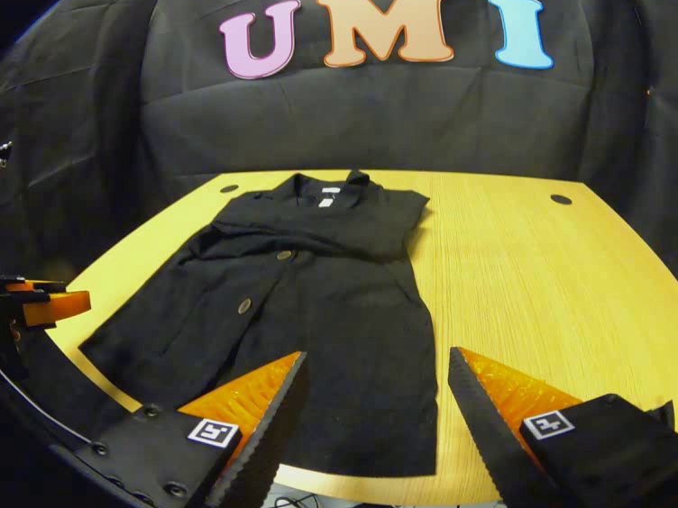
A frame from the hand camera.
**Question:** What's the camera's distance to the spot at (132,237)? Tell me briefly.
**Answer:** 0.540 metres.

**Question:** what depth is the spot at (215,222) at
Tell me briefly.
**Answer:** Looks like 0.461 metres.

**Question:** If I'm looking through this camera, how far away is the spot at (490,349)? Tell me briefly.
**Answer:** About 0.240 metres from the camera.

**Question:** Who's closer to the camera, the spot at (482,193) or the spot at (468,228)? Tell me briefly.
**Answer:** Going with the spot at (468,228).

